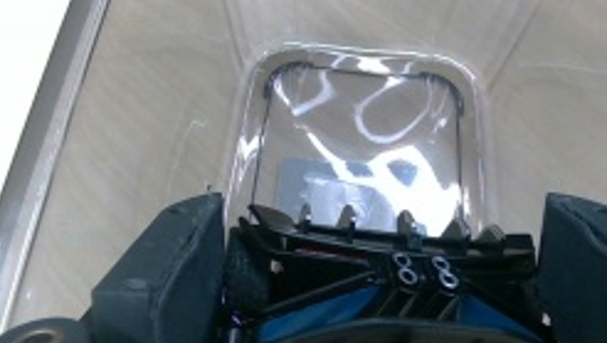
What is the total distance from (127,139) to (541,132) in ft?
0.693

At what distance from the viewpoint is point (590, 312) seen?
0.257 feet

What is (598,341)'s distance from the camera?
7.6cm

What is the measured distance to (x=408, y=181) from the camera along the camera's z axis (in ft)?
0.867

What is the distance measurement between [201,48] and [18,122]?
0.323 feet

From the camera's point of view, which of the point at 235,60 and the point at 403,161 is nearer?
the point at 403,161

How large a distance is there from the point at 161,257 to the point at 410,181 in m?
0.202

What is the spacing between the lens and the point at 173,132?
10.79 inches

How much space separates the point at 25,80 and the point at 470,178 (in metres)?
0.235

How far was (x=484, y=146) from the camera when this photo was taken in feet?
0.902

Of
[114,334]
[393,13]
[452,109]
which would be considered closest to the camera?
[114,334]

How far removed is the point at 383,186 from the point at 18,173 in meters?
0.180

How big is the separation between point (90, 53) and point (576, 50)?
265 mm

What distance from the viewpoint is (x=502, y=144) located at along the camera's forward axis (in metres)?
0.273

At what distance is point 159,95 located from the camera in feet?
0.929

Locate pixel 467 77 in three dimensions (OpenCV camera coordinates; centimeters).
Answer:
(9.1, -5.2, 29.3)

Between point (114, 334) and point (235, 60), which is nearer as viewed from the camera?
point (114, 334)

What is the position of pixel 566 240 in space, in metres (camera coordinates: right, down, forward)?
(0.044, 0.011, 0.086)

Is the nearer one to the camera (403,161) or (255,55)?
(403,161)

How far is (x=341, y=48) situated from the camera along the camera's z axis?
29.8 centimetres

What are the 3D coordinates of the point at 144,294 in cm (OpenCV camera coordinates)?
(-1.9, 1.5, 6.6)

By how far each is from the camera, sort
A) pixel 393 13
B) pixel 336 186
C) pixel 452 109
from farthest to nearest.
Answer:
pixel 393 13 → pixel 452 109 → pixel 336 186

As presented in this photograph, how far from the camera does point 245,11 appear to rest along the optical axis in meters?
0.302
